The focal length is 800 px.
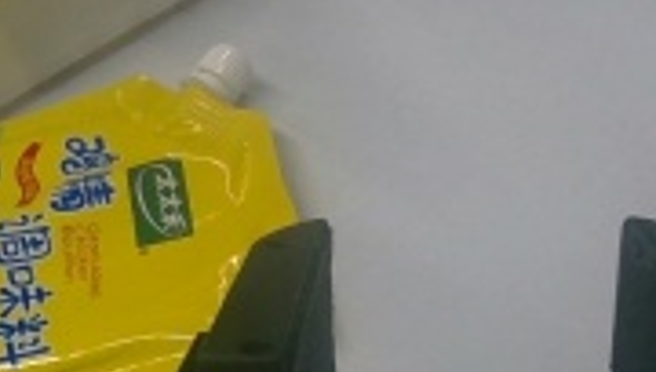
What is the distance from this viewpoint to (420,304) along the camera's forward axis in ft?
0.784

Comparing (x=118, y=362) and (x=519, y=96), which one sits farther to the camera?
(x=519, y=96)

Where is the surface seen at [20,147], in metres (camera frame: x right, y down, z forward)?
(-0.115, -0.014, 0.313)

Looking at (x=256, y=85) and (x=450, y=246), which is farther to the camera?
(x=256, y=85)

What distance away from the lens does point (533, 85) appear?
294mm

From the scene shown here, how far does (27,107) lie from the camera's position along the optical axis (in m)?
0.354

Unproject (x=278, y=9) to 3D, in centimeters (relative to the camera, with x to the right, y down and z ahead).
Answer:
(-2.1, -8.0, 36.8)

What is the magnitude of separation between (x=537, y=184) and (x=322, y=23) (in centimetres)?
13.5

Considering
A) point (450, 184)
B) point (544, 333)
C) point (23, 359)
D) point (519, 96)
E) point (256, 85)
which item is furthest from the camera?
point (256, 85)

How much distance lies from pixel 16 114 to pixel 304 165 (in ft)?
0.456

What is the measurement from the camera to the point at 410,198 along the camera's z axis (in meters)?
0.270

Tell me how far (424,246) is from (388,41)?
0.112 metres

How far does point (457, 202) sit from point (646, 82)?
0.086 metres

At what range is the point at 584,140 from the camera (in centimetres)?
26.8

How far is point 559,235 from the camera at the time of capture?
0.800ft

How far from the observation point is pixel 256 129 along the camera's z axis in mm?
294

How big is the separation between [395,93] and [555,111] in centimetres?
6.3

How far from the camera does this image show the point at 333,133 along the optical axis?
0.991 feet

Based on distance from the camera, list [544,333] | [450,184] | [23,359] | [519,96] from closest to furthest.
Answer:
[544,333]
[23,359]
[450,184]
[519,96]

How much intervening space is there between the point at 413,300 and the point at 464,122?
80 millimetres

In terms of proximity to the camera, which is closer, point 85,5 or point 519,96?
point 519,96

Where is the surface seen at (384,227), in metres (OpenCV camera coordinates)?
(0.019, 0.014, 0.264)

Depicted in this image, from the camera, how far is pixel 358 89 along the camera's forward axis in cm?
31.7
